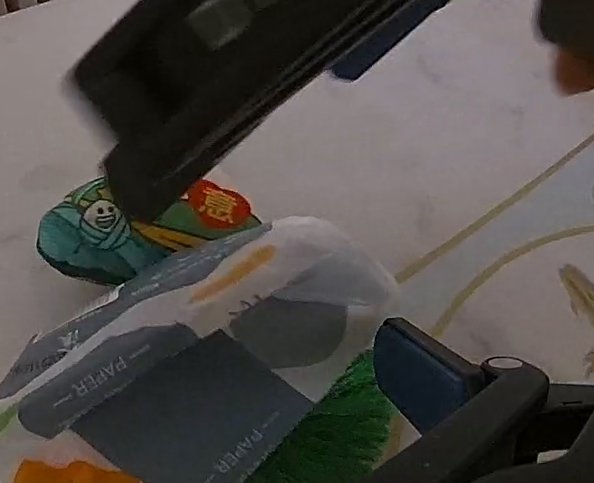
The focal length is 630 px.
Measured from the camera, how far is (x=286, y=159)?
0.934ft

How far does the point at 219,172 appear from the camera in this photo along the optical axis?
27.4cm

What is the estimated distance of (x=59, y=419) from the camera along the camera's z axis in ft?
0.43

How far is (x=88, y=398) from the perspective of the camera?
5.17 inches

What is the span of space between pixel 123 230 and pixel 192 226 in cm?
2.2

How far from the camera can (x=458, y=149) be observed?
299 mm

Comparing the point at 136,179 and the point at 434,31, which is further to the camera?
the point at 434,31

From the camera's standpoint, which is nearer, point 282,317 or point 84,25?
point 282,317

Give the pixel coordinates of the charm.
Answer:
[118,237]

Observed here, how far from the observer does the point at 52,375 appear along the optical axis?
0.442ft

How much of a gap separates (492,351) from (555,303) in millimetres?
39

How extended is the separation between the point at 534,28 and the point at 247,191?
0.26 meters

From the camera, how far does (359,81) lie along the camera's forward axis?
0.33m

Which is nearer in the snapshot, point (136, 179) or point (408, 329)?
point (136, 179)

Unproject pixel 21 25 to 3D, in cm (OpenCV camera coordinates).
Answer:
(-17.5, -13.8, 35.8)

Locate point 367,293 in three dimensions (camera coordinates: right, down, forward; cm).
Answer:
(1.8, 1.3, 15.6)

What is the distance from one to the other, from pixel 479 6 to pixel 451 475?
0.41 meters

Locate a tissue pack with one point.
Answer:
(185, 355)

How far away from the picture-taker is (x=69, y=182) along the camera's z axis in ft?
0.86
